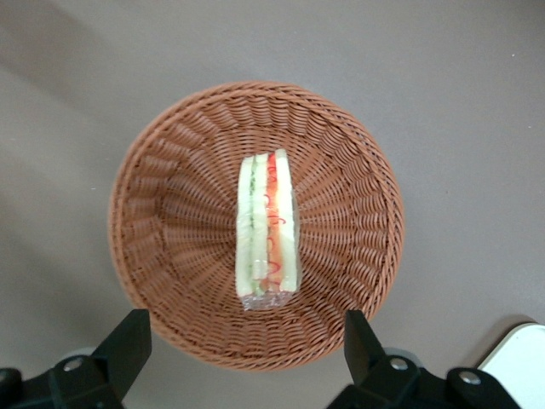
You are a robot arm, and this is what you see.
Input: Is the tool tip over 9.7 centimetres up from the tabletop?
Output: Yes
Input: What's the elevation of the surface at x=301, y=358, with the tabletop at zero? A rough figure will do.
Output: It's 5 centimetres up.
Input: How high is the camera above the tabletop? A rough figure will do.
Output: It's 38 centimetres up.
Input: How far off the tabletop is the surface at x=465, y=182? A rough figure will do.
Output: It's 0 centimetres up.
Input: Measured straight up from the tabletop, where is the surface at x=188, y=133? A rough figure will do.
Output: It's 3 centimetres up.
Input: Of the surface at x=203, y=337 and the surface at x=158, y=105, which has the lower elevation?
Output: It's the surface at x=158, y=105.
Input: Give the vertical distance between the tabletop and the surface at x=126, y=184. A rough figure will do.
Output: Its height is 5 centimetres.
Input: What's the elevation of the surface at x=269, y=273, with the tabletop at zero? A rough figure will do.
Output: Its height is 13 centimetres.
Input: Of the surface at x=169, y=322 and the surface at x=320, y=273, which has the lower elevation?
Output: It's the surface at x=320, y=273.
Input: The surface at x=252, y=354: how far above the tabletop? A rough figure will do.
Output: Its height is 5 centimetres.
